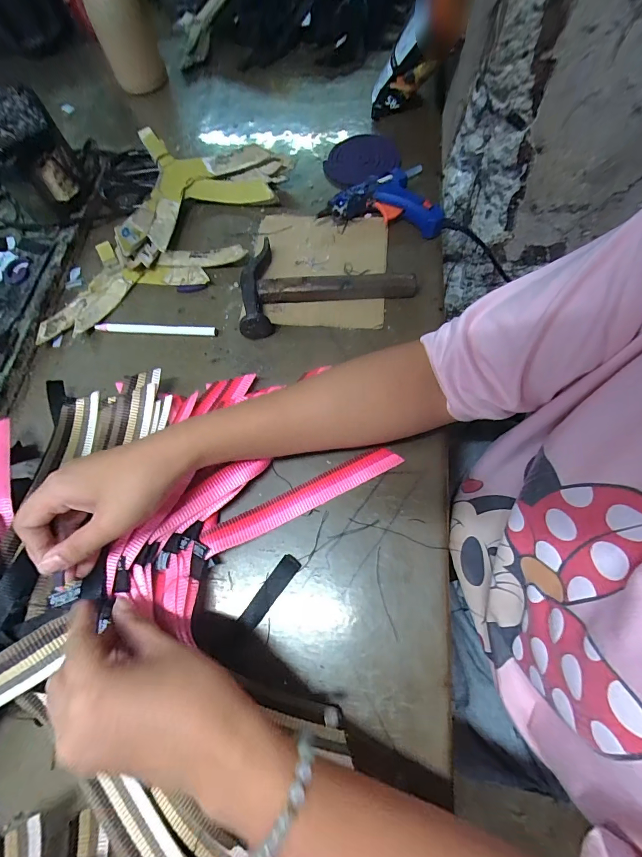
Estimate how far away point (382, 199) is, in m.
0.413
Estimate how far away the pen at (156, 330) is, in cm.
39.7
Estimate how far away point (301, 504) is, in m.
0.307
